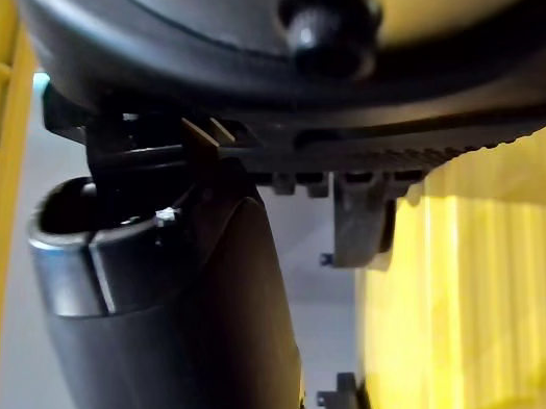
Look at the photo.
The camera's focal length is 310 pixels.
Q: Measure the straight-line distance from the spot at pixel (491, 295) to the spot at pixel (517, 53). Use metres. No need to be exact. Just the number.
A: 0.08
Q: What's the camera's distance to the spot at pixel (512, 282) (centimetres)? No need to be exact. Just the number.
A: 10
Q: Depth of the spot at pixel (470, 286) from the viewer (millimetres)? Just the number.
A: 98
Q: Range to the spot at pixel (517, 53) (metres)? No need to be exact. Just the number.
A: 0.05
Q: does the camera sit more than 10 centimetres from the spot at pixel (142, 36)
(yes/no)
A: No.
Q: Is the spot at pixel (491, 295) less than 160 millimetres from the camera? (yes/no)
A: Yes.
